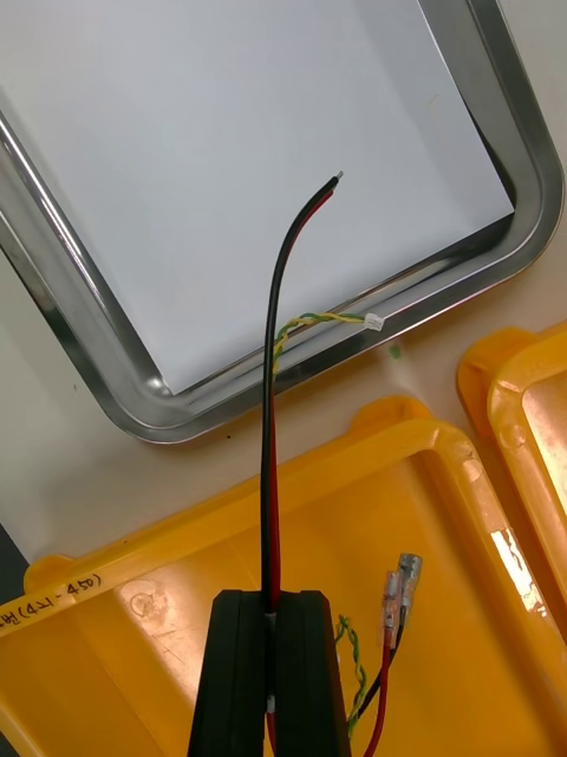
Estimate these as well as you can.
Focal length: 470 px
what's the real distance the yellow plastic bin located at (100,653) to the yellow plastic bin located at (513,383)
Close to 32.6 cm.
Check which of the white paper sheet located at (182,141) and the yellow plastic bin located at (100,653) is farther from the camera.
My answer is the yellow plastic bin.
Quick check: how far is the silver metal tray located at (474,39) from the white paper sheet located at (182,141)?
Around 14.6 cm, point to point.
